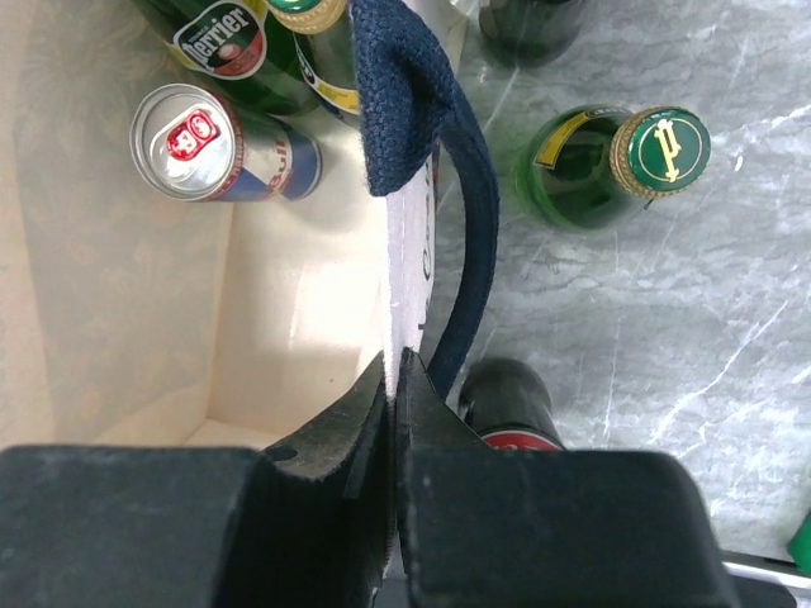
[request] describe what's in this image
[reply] A gripper is closed on the edge of a light-coloured fabric bag or bin with a dark blue handle, which holds a Red Bull can and green bottles including a Perrier, with more bottles on the grey marbled surface beside it.
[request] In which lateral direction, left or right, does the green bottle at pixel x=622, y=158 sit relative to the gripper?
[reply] Right.
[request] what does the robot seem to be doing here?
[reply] gripping the edge of a drinks bag or bin
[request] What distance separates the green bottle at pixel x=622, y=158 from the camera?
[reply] 16.0 centimeters.
